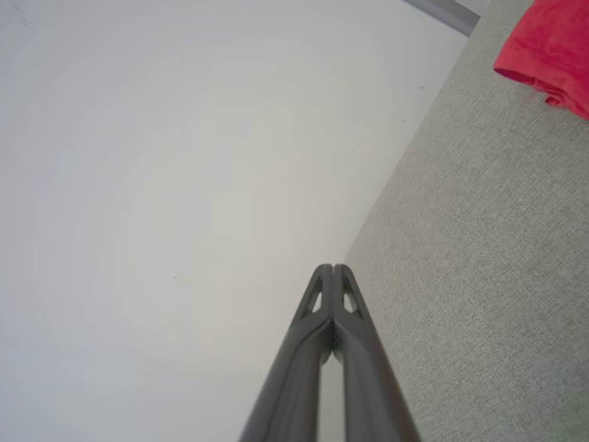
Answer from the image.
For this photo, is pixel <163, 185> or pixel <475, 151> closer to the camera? pixel <475, 151>
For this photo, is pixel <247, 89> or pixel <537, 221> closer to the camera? pixel <537, 221>
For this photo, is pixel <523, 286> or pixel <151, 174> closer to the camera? pixel <523, 286>
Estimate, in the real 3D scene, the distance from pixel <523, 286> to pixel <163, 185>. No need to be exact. 595 millimeters
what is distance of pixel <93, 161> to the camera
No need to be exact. 577 millimeters
